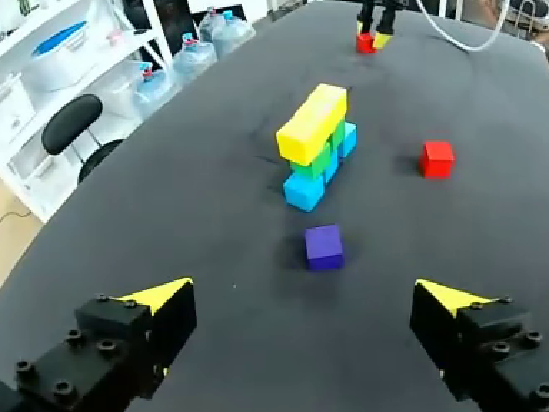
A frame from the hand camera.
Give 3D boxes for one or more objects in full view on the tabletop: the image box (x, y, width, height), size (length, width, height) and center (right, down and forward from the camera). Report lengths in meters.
purple cube: [305, 225, 38, 45], [0.032, 0.031, 0.029], [0.045, 0.041, 0.271] m
blue block: [283, 172, 42, 40], [0.038, 0.026, 0.031], [0.030, -0.012, 0.311] m

